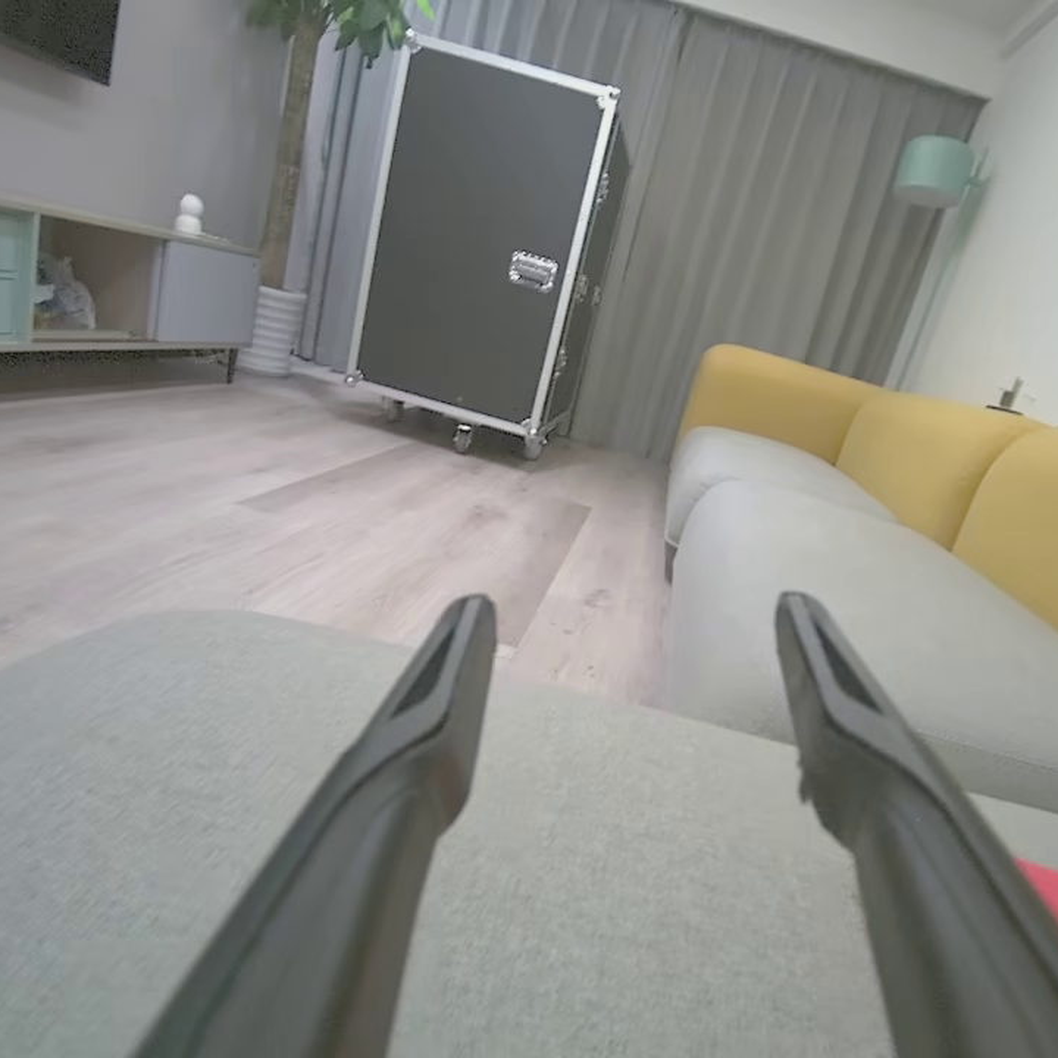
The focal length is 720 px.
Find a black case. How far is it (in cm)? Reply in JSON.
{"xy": [482, 237], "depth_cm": 244.0}
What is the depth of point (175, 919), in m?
0.226
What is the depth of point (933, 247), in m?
3.403
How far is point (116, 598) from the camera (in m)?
1.091
